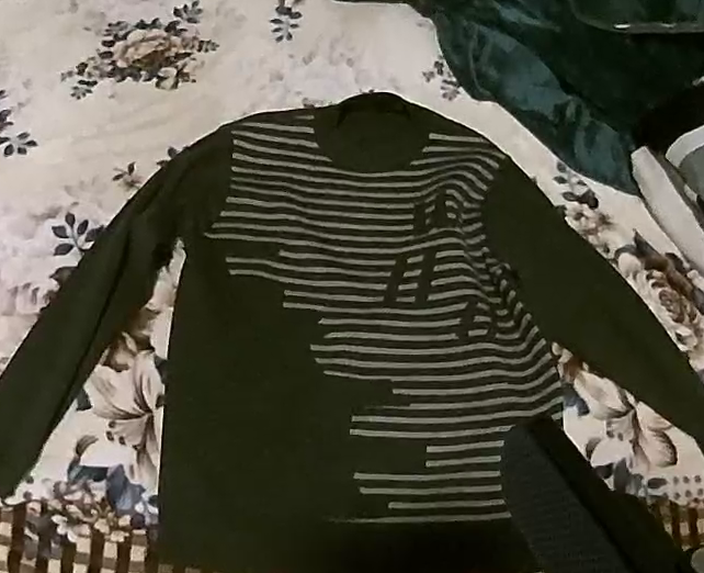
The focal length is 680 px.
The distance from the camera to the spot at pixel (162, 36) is 976 millimetres.
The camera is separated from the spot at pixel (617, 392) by 799 millimetres.
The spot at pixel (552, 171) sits 959 millimetres from the camera.
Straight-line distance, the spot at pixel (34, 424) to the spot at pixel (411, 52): 775 millimetres.
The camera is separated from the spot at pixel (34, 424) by 661 millimetres.
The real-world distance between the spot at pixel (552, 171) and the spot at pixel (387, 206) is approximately 272 millimetres.
